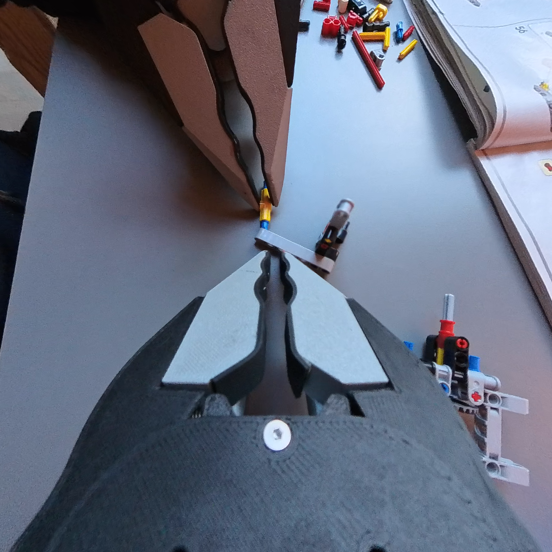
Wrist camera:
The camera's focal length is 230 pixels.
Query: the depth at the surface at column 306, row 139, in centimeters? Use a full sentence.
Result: Along the camera's viewing axis, the surface at column 306, row 139 is 18.2 cm out.
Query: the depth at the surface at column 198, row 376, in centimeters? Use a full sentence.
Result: Along the camera's viewing axis, the surface at column 198, row 376 is 6.6 cm out.
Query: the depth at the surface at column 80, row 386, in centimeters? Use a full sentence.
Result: Along the camera's viewing axis, the surface at column 80, row 386 is 13.5 cm out.
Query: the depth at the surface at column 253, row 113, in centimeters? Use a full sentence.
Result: Along the camera's viewing axis, the surface at column 253, row 113 is 13.2 cm out.
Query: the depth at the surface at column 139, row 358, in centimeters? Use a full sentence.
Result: Along the camera's viewing axis, the surface at column 139, row 358 is 7.0 cm out.
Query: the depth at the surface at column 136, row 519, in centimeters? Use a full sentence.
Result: Along the camera's viewing axis, the surface at column 136, row 519 is 3.9 cm out.
